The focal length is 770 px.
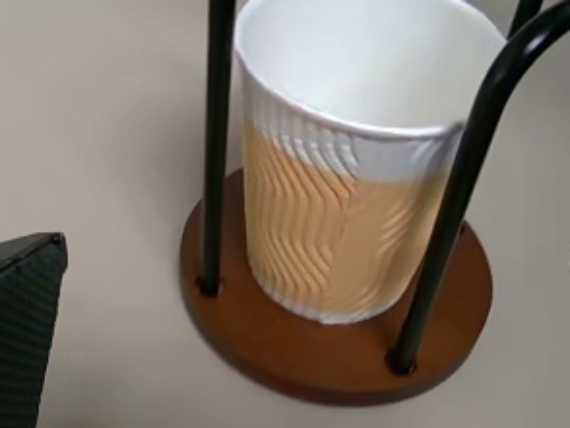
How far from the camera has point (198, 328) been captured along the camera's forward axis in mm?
243

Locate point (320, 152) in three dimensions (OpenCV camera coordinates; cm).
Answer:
(0.9, -1.6, 19.6)

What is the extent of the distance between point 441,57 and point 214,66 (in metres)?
0.069

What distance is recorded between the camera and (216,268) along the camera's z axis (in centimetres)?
24.0

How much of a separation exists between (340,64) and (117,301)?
10.4cm

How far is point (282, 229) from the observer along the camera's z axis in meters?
0.221

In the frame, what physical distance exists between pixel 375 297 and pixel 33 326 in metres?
0.157

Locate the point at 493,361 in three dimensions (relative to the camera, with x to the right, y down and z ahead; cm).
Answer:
(6.5, 4.7, 24.6)

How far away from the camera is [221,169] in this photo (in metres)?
0.221

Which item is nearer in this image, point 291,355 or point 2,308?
point 2,308

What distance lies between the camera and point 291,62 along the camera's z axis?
0.743ft

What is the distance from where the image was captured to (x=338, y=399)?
0.229m

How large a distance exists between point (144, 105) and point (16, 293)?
239 mm

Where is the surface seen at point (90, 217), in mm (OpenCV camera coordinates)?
(-70, 1, 270)

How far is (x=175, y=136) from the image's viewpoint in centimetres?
30.3

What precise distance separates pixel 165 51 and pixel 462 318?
0.591ft

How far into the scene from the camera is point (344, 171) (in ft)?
0.648

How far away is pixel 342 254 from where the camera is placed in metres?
0.221

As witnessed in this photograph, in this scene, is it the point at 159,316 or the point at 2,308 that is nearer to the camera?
the point at 2,308
